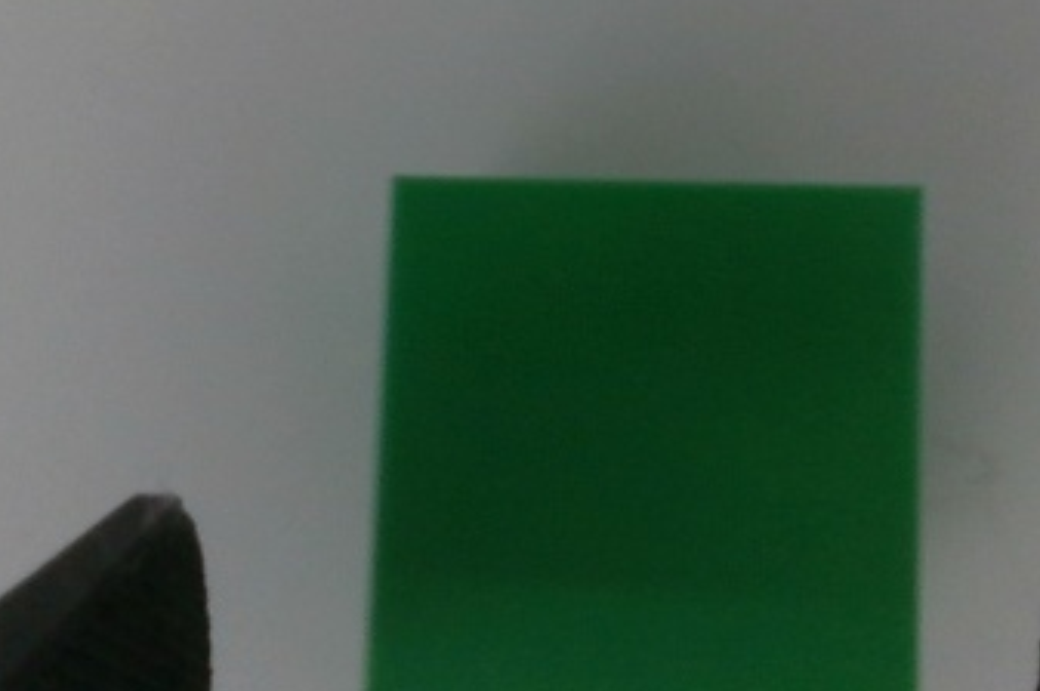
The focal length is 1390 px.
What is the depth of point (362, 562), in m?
0.17
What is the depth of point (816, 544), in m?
0.14
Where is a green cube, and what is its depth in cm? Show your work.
Position in the image: (649, 581)
Edge pixels: (385, 453), (915, 464)
Apparent size = √((915 − 385)² + (464 − 453)²) = 530 px
Physical size ≈ 5.3 cm
Depth = focal length × physical size / apparent size = 1390 × 5.3 / 530 = 13.9 cm
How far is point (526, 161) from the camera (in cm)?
17.5
